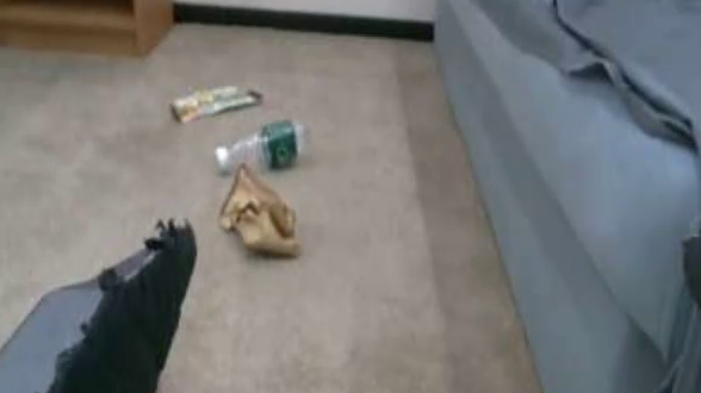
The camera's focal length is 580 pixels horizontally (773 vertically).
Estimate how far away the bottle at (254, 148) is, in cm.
107.0
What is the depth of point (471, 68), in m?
1.15
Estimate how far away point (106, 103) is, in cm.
128.0
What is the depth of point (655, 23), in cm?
71.8
